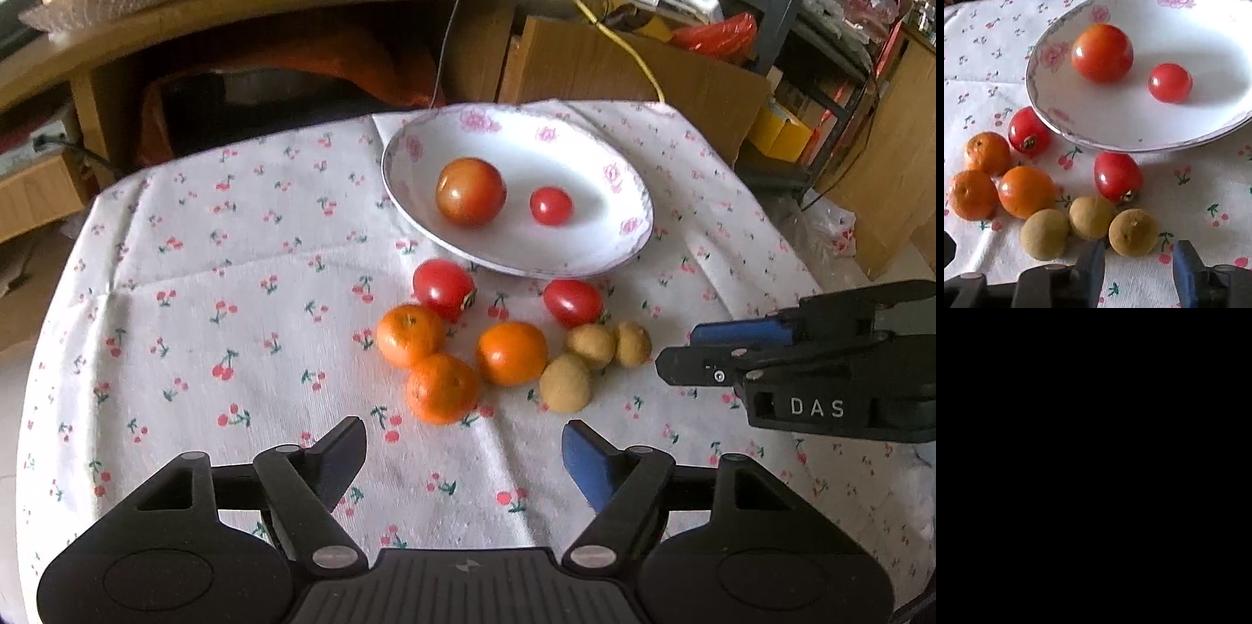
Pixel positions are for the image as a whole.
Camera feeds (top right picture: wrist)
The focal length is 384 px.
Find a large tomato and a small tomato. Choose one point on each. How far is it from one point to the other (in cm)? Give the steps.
Large tomato: pixel (1102, 54), depth ~ 25.3 cm
Small tomato: pixel (1170, 83), depth ~ 24.5 cm
Gap across the image ~ 5.0 cm
Depth gap = 25.3 - 24.5 = 0.8 cm
Total distance = sqrt(gap across the image**2 + depth gap**2) = sqrt(5.0**2 + 0.8**2) = 5.1 cm
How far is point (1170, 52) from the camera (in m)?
0.29
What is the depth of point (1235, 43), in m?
0.28
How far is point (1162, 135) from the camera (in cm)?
24.1
